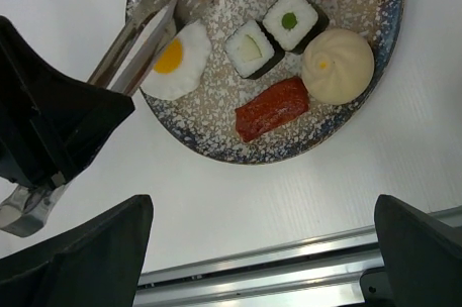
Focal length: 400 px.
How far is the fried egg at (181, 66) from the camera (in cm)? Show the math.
True size ≈ 8.1 cm
Endpoints: (157, 97), (207, 35)
Apparent size = sqrt((207 - 157)^2 + (97 - 35)^2) = 80 px
Depth = focal length * true size / apparent size = 400 * 8.1 / 80 = 40.5 cm
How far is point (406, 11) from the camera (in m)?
0.315
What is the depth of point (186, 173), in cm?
42.0
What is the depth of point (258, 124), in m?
0.352
